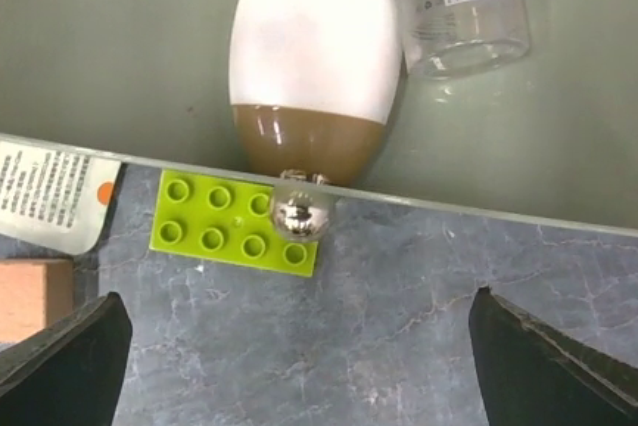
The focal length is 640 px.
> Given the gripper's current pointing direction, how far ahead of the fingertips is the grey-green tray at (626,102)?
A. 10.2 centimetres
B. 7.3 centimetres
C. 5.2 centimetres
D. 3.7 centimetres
B.
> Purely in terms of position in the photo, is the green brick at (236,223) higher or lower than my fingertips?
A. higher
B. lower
A.
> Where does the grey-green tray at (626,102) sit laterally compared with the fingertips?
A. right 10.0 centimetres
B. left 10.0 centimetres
A.
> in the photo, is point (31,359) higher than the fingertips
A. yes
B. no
B.
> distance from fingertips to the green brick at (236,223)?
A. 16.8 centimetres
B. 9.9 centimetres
B.
